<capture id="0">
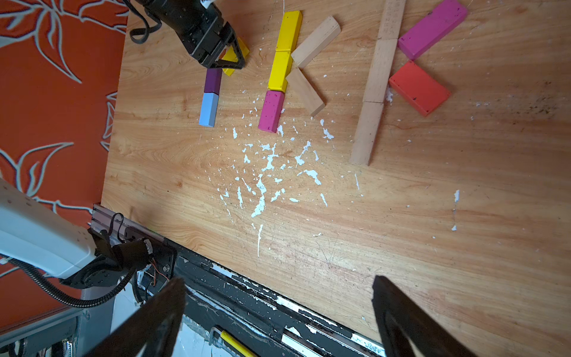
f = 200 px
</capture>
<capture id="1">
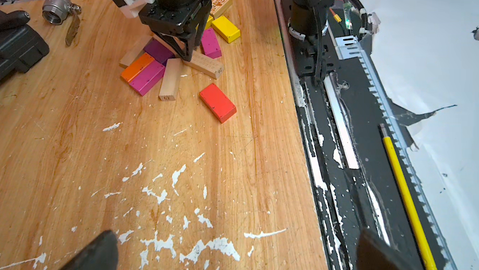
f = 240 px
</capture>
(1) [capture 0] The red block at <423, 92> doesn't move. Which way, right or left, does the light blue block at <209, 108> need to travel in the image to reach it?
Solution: right
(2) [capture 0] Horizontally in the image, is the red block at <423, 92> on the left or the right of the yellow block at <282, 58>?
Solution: right
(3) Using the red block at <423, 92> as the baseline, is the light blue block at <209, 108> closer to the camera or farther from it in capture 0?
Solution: farther
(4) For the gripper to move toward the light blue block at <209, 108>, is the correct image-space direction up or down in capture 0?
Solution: up
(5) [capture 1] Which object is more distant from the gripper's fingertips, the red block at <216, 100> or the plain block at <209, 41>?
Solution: the plain block
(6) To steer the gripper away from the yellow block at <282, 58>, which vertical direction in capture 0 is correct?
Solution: down
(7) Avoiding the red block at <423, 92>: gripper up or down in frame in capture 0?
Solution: down
